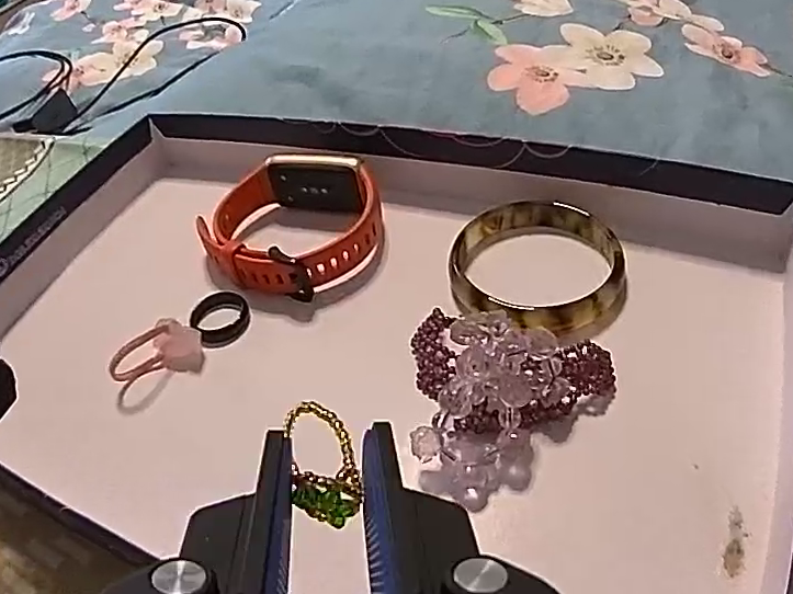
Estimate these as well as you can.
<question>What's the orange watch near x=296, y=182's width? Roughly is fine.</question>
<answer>Measured across, the orange watch near x=296, y=182 comes to 7 centimeters.</answer>
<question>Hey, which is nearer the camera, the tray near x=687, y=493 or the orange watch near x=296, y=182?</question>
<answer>Measured from the camera, the closer of the tray near x=687, y=493 and the orange watch near x=296, y=182 is the tray.</answer>
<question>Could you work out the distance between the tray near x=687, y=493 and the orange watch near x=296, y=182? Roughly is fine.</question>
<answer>As the crow flies, the tray near x=687, y=493 to the orange watch near x=296, y=182 is 19 centimeters.</answer>
